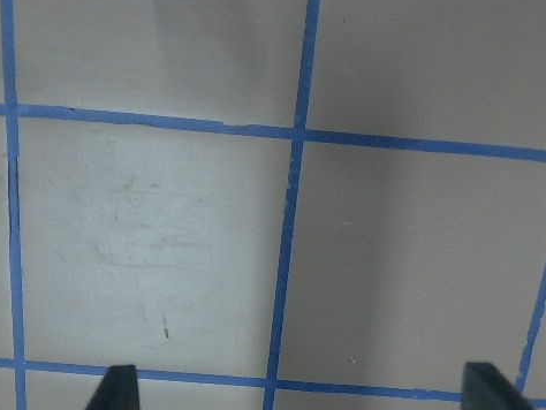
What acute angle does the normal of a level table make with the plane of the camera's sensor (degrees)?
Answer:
78
